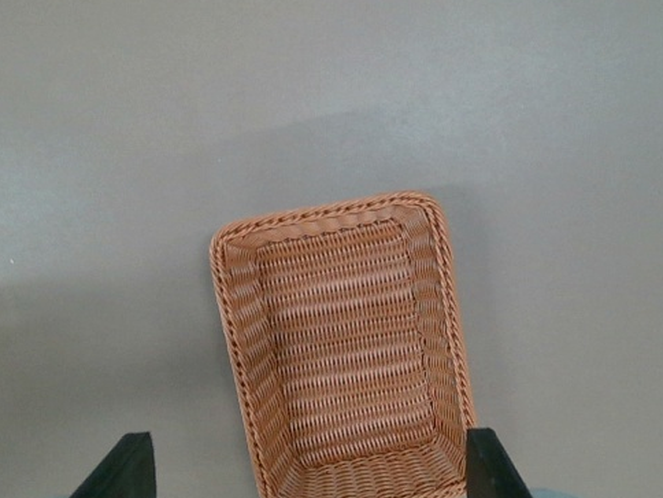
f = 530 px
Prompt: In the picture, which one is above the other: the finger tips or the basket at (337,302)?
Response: the basket at (337,302)

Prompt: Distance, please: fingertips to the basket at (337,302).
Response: approx. 440 millimetres

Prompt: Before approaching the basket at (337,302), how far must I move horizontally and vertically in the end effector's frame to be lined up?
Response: right 6 millimetres and down 55 millimetres

